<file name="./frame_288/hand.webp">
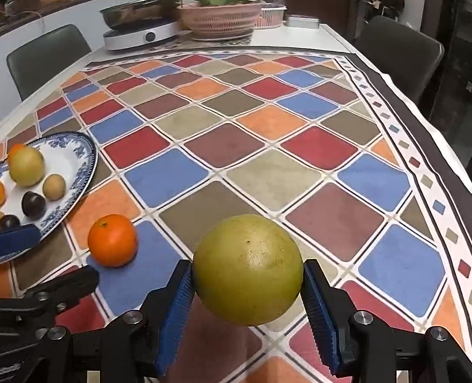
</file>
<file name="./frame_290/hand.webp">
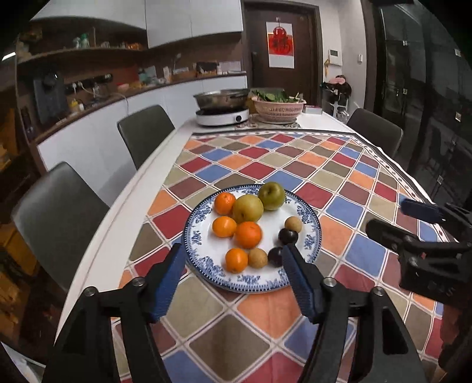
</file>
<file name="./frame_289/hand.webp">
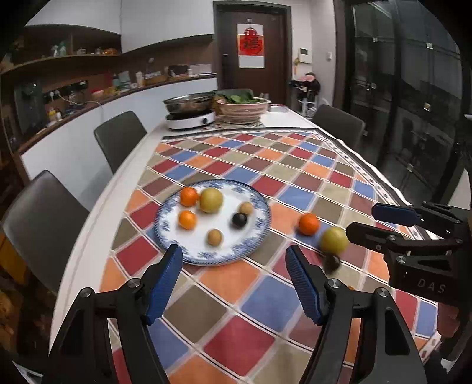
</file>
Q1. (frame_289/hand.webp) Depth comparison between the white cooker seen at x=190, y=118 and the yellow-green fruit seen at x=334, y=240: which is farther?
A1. My answer is the white cooker.

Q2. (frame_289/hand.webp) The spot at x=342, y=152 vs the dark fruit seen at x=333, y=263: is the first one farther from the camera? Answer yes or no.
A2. Yes

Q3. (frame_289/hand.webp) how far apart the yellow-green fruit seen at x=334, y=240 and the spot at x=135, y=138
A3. It comes to 39.5 inches.

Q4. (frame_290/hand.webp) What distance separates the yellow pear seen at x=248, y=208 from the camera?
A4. It's 10.7 inches away.

